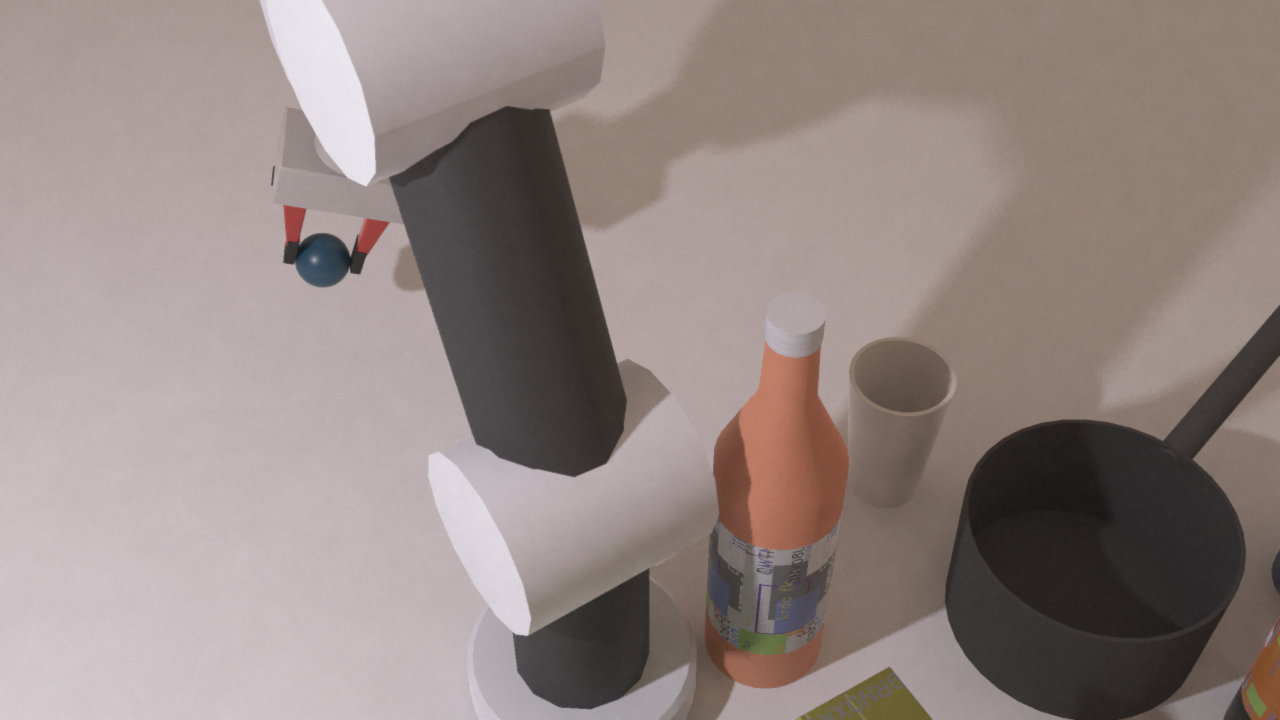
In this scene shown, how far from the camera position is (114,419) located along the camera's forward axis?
109.6 cm

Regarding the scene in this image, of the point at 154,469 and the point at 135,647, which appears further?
the point at 154,469

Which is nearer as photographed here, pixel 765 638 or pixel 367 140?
pixel 367 140

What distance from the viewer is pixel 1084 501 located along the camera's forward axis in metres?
1.019

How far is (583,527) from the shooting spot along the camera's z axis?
2.461ft

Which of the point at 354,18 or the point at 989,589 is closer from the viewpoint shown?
the point at 354,18

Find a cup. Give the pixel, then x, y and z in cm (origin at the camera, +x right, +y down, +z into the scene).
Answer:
[890,435], at (16.4, 4.9, 96.8)

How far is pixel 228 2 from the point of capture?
146.8 cm

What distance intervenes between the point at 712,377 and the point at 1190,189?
47.0 centimetres

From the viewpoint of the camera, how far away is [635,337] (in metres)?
1.151

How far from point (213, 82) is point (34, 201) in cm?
20.6

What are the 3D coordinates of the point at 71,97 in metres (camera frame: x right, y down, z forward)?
(-0.524, -0.242, 1.363)

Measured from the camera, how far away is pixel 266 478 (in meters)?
1.058

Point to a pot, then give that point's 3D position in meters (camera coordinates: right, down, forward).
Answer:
(1100,555), at (0.313, 0.133, 1.004)

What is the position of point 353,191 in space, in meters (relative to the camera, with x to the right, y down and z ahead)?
(-0.187, -0.110, 0.966)

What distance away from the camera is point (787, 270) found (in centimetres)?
120.2

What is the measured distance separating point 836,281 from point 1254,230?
0.359 m

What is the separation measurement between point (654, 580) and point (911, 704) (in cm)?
24.2

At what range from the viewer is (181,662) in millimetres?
955
